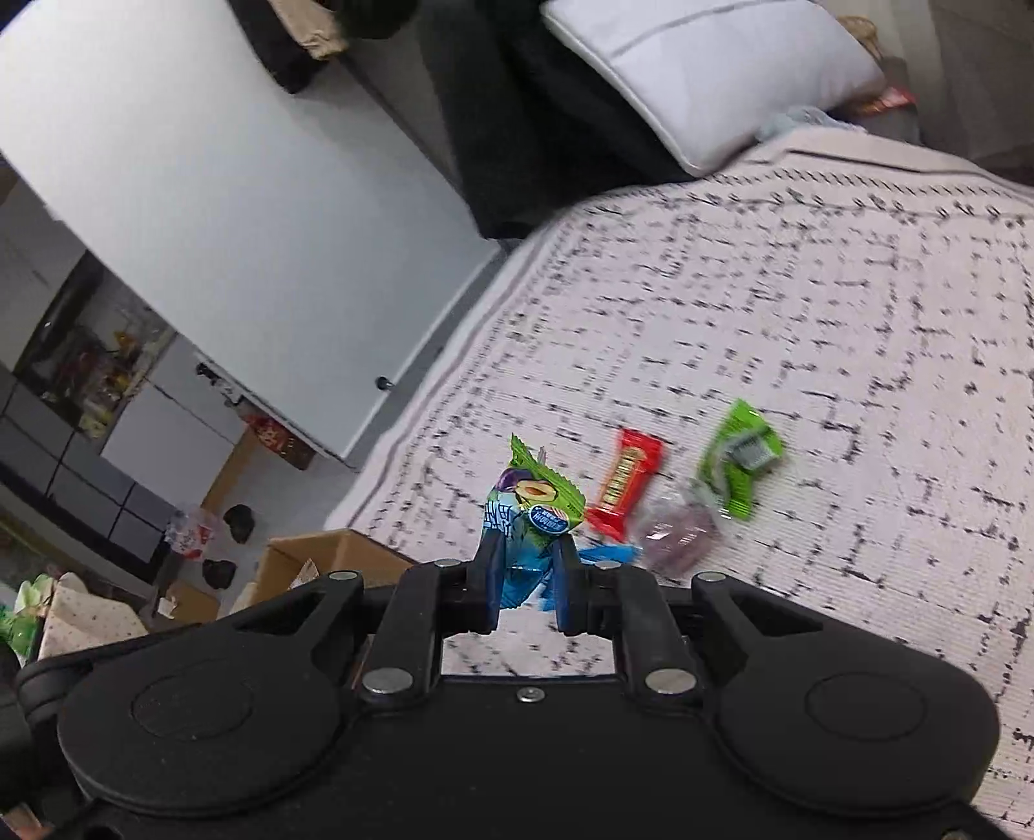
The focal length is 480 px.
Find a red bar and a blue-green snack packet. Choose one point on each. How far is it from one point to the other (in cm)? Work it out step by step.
Red bar: pixel (631, 482), depth ~ 29.4 cm
Blue-green snack packet: pixel (534, 517), depth ~ 13.5 cm
Gap across the image ~ 6.2 cm
Depth gap = 29.4 - 13.5 = 15.9 cm
Straight-line distance = sqrt(gap across the image**2 + depth gap**2) = sqrt(6.2**2 + 15.9**2) = 17.1 cm
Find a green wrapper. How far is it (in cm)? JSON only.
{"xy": [737, 462], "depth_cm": 24.0}
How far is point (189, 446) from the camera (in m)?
2.040
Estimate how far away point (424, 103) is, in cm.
116.4
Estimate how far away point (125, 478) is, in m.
2.126
